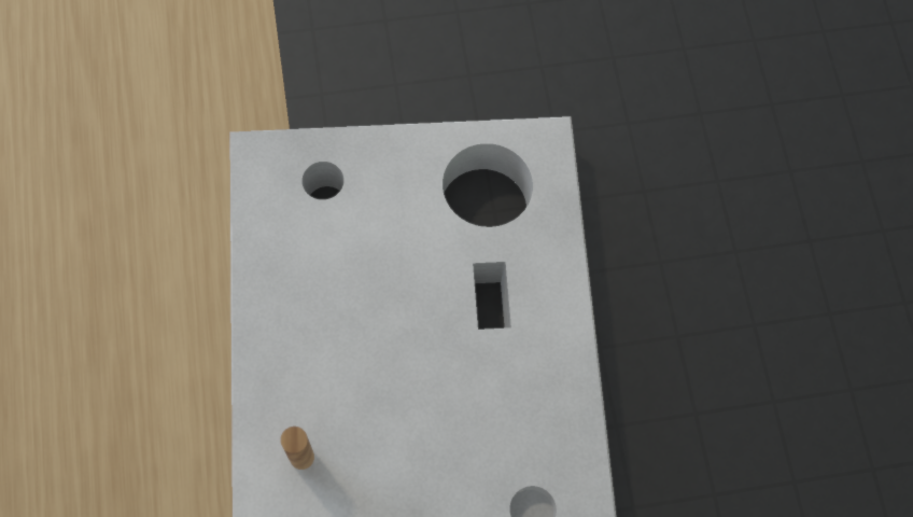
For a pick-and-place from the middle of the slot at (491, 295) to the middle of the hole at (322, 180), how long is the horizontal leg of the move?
Roughly 53 mm
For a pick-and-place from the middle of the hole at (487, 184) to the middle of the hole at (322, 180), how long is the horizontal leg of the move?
Roughly 43 mm
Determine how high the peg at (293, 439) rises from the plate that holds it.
Roughly 22 mm
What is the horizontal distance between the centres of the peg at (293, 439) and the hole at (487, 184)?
Roughly 84 mm
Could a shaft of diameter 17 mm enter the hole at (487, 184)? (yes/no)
Yes
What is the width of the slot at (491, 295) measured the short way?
Roughly 8 mm
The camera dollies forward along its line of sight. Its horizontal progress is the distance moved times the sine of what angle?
Roughly 20°
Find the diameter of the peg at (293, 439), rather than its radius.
Roughly 6 mm
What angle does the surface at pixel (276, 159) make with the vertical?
Roughly 90°
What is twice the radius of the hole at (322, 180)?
Roughly 11 mm
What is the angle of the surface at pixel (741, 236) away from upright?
Roughly 90°
